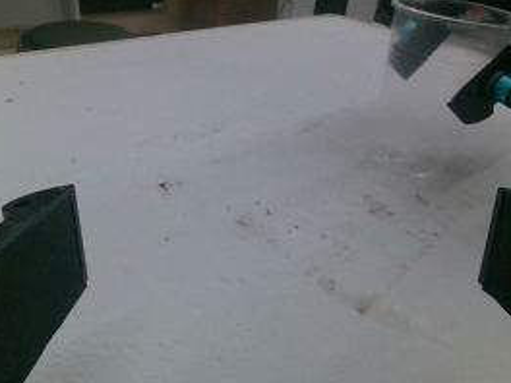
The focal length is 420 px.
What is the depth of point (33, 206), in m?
0.08
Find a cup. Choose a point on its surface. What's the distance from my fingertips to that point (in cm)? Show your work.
Where the fingertips would meet: pixel (279, 225), depth ≈ 11.4 cm
Cup: pixel (453, 33), depth ≈ 22.1 cm
Ahead = object depth − fingertip depth = 22.1 − 11.4 = 10.7 cm
Right of the fingertips ≈ 10.1 cm
Down from the fingertips ≈ -9.4 cm
Straight-line distance = √(ahead² + right² + down²) = √(10.7² + 10.1² + (-9.4)²) = 17.5 cm
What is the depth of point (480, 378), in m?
0.15
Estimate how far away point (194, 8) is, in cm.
259.2
